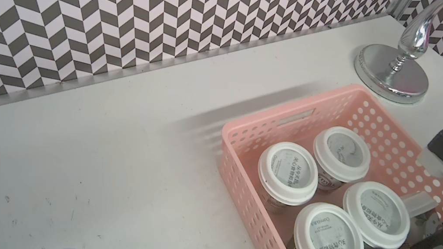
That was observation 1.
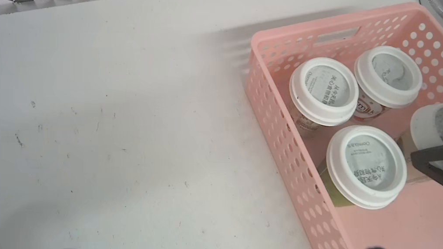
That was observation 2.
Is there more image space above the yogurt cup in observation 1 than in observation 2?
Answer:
yes
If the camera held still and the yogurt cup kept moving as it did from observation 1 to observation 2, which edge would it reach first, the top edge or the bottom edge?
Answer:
the top edge
